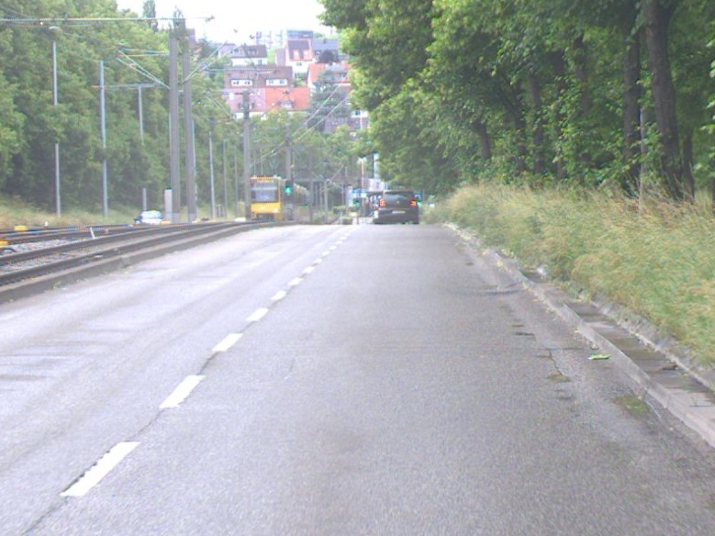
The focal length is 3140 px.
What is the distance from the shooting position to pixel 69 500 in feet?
47.7

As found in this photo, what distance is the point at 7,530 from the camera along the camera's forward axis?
13.2 meters

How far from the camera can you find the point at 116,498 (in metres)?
14.6

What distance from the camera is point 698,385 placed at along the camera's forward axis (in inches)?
835

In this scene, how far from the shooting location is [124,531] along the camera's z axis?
13.1m

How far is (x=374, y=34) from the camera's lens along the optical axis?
7933 centimetres

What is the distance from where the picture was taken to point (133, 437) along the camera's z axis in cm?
1833

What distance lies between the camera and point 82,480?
50.9 ft
